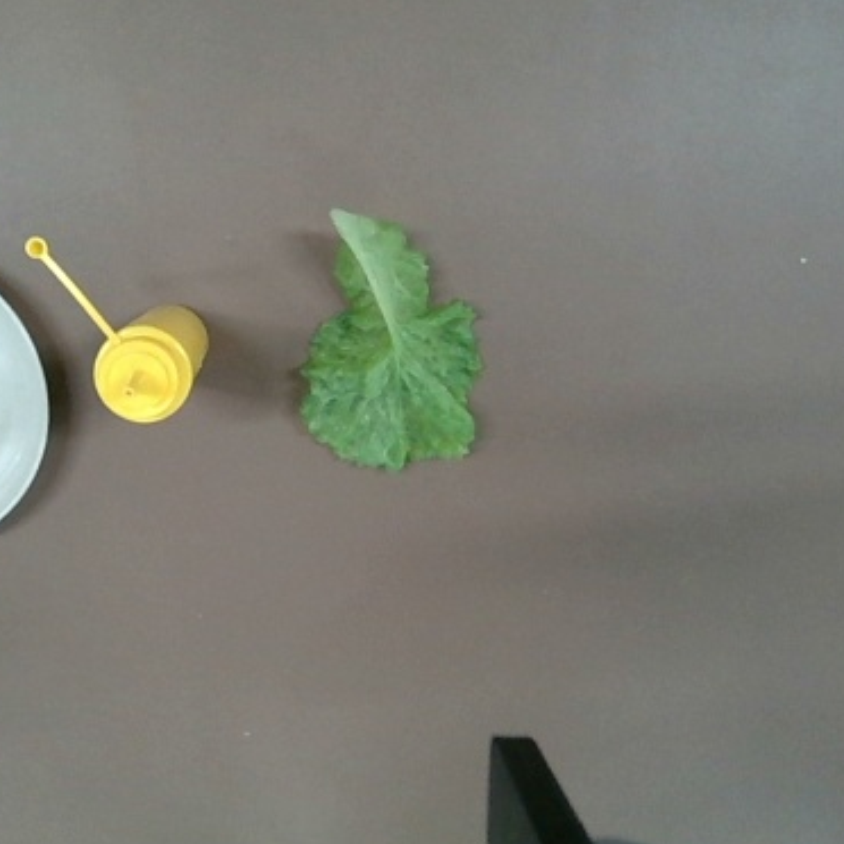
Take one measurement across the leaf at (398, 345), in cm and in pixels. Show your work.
True size ≈ 13.7 cm
Edges: (376, 465), (417, 251)
Size in the image = √((417 − 376)² + (465 − 251)²) = 218 px
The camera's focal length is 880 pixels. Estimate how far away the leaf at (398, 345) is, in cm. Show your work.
Distance = focal length × true size / size in the image = 880 × 13.7 / 218 = 55.3 cm
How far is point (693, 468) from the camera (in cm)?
58.1
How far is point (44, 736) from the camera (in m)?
0.628
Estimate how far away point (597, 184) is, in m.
0.540
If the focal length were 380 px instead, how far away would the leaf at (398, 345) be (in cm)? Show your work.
Distance = focal length × true size / size in the image = 380 × 13.7 / 218 = 23.9 cm
